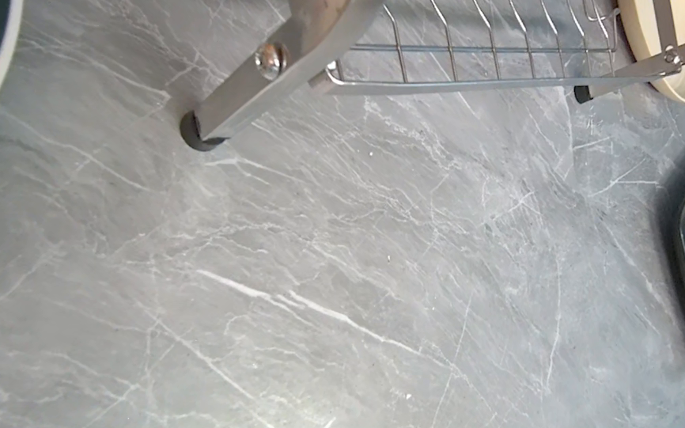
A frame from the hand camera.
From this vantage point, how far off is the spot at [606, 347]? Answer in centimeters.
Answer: 39.3 cm
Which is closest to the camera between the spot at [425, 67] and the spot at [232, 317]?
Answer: the spot at [232, 317]
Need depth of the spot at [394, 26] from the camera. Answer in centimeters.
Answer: 30.0 cm
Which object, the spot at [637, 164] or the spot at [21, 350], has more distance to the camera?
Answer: the spot at [637, 164]
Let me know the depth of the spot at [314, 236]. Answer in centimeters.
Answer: 26.2 cm
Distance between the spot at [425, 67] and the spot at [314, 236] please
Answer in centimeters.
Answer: 12.3 cm
